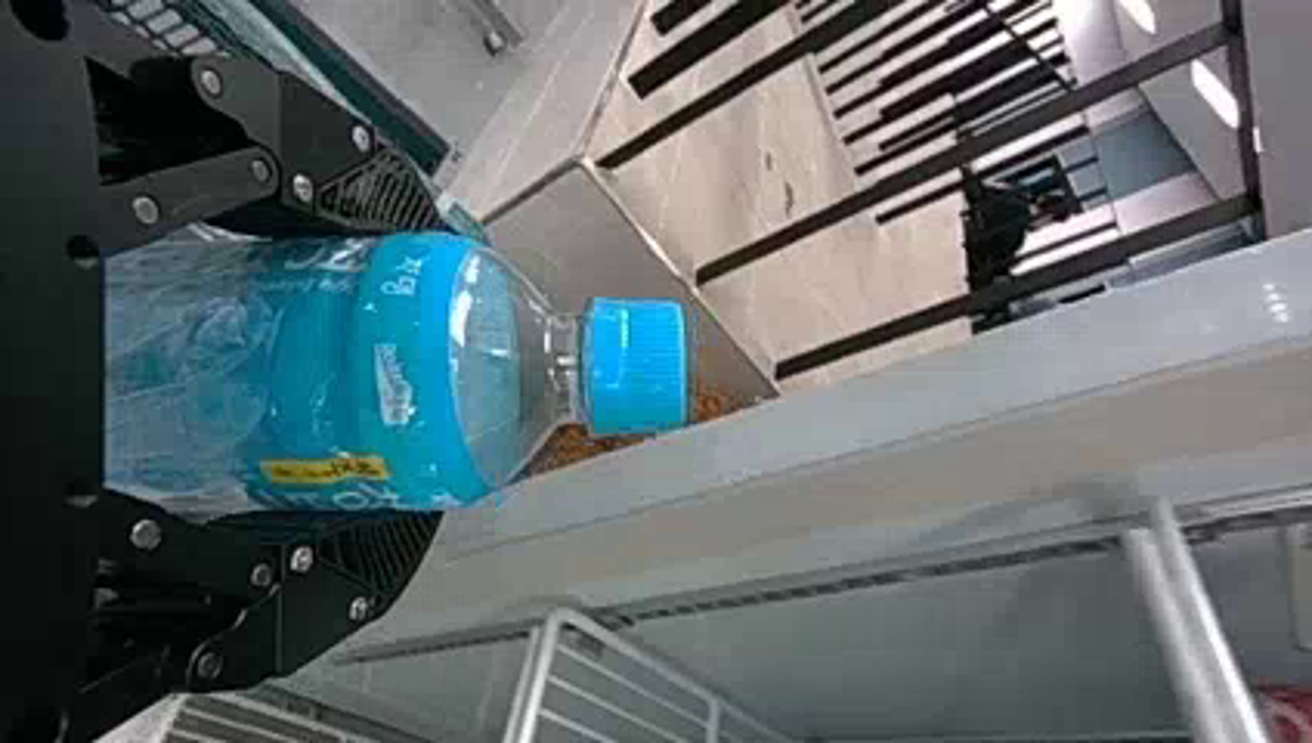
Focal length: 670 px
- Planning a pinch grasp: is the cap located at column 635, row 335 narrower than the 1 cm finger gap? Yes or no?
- No.
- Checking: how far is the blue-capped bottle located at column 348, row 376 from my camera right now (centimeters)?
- 13.7 cm.
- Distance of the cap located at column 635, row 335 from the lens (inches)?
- 6.4 in.
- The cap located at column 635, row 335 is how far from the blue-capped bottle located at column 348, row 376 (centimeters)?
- 6.4 cm.
